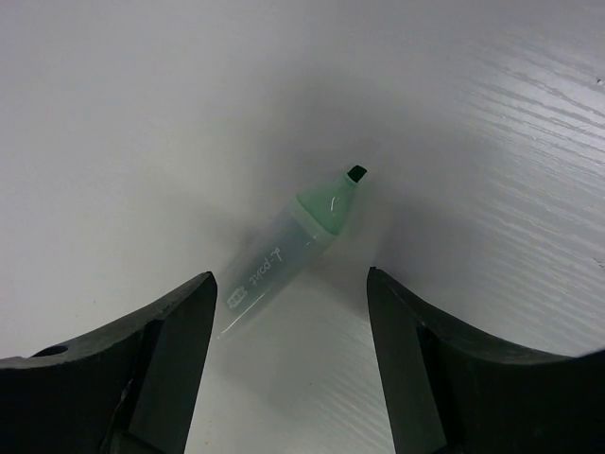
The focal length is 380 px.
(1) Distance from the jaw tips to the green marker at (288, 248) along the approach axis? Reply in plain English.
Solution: The approach depth from the fingertips to the green marker at (288, 248) is about 1.2 cm.
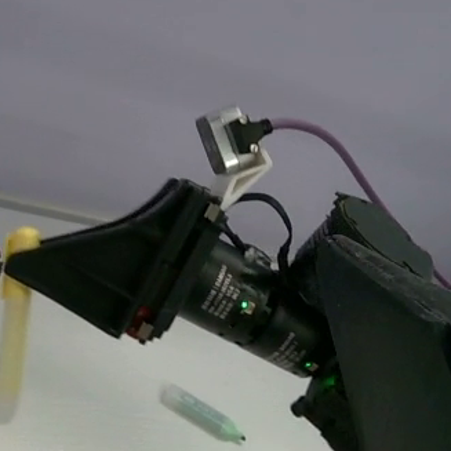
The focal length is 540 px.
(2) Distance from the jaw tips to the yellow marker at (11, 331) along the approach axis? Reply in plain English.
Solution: The approach depth from the fingertips to the yellow marker at (11, 331) is about 5.6 cm.
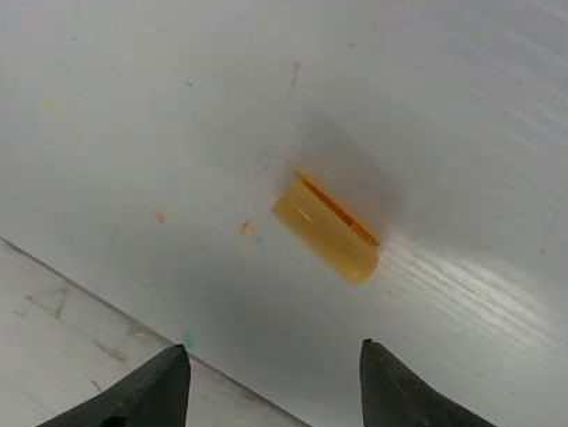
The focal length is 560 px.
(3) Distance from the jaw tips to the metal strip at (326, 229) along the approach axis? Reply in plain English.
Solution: The approach depth from the fingertips to the metal strip at (326, 229) is about 5.6 cm.
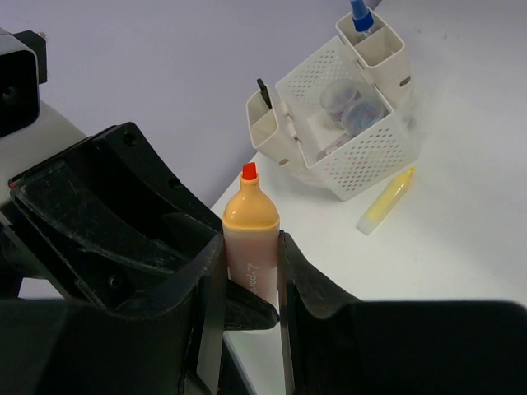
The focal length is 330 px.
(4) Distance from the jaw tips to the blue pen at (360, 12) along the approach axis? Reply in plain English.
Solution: The approach depth from the fingertips to the blue pen at (360, 12) is about 33.1 cm.
